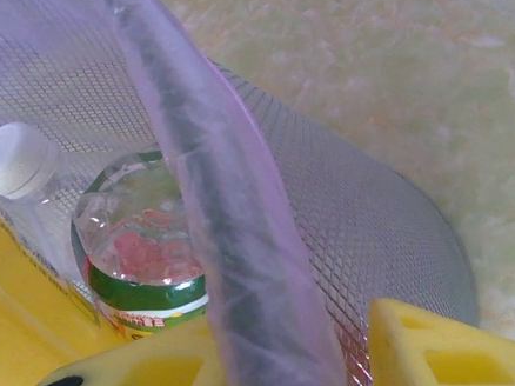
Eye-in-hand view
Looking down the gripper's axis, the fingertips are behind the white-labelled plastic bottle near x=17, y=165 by 10.0 cm.
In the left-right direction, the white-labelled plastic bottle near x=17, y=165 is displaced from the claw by 12.2 cm to the left.
